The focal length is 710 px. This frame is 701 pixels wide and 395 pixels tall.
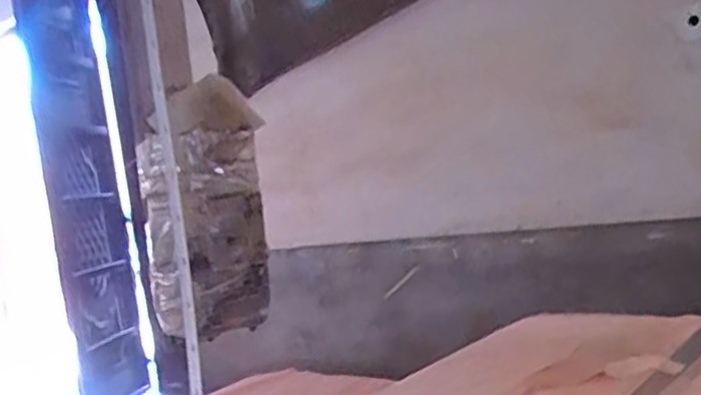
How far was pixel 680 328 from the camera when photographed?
7.640 ft

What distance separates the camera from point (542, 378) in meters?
1.96

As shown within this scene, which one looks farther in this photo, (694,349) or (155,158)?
(694,349)

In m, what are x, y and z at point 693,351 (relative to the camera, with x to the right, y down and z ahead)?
(0.993, 0.445, 2.070)

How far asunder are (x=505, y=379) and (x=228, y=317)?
1.51 metres

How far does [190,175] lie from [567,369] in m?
1.71

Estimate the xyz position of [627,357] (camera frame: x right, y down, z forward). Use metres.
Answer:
(0.781, 0.450, 2.016)

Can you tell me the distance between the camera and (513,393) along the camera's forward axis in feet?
6.03

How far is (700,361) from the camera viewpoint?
1.90m

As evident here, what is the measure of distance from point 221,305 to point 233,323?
21 mm

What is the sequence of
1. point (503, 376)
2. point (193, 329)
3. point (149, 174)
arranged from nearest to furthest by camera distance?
point (193, 329) → point (149, 174) → point (503, 376)

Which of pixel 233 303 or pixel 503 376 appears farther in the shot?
pixel 503 376

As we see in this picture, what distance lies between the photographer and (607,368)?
1936mm

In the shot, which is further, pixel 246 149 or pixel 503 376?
pixel 503 376

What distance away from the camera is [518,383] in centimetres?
190.4

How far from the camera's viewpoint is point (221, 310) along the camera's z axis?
55.0 centimetres

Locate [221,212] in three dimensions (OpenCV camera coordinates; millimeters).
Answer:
(-99, 11, 552)

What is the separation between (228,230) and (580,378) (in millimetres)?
1594

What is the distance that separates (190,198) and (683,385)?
1.62 meters

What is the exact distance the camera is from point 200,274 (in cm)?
54.8

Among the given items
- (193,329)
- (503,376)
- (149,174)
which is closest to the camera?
(193,329)

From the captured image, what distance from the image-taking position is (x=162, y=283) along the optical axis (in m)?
0.56

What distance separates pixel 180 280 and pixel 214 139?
0.368 ft
